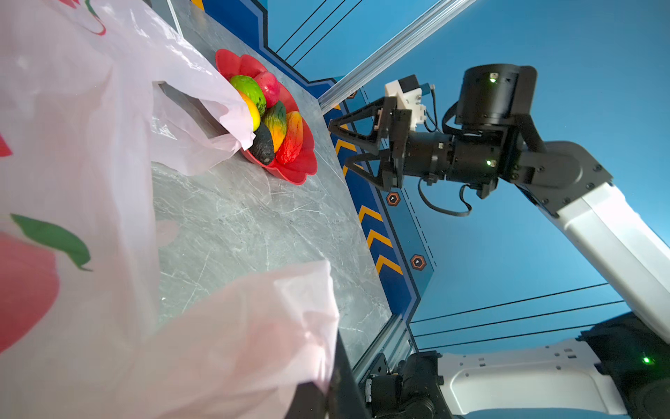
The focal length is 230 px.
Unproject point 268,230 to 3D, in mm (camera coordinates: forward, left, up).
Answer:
(395, 97, -38)

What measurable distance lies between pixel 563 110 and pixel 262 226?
733mm

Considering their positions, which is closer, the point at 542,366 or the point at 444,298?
the point at 542,366

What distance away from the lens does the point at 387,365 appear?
1.761 feet

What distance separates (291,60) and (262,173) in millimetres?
423

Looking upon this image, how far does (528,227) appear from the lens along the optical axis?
0.588m

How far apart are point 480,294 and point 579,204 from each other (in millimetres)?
477

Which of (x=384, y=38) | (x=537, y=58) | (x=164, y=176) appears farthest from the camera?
(x=384, y=38)

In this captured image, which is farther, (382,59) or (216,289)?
(382,59)

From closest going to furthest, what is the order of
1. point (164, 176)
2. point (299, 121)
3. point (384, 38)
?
point (164, 176) < point (299, 121) < point (384, 38)

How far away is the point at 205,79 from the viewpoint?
10.29 inches

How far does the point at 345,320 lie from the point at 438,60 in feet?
2.386

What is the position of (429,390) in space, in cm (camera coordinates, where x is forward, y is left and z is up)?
(36.0, -15.9, -26.5)

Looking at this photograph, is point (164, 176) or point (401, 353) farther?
point (401, 353)

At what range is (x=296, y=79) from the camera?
2.480 ft

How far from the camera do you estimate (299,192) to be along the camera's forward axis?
1.689 ft

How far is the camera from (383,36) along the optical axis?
28.43 inches

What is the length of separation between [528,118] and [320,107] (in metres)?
0.717

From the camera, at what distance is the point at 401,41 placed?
0.727 m

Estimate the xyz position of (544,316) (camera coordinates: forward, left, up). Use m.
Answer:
(0.560, -0.521, -0.246)

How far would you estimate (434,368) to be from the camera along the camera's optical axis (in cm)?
37.8

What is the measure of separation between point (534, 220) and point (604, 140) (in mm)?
204

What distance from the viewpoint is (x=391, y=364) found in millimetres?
560
